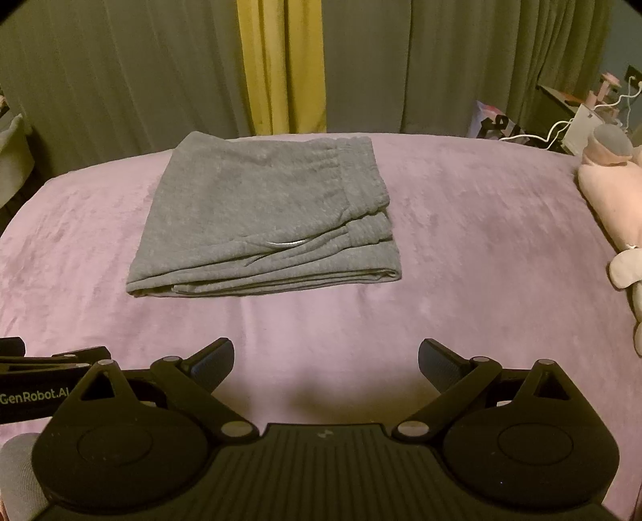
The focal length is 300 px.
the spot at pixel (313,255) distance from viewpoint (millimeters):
341
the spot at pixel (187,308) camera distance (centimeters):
34.6
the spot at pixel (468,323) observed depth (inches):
12.9
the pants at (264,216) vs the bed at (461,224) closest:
pants
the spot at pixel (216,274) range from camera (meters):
0.326
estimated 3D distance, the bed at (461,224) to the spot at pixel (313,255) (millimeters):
236
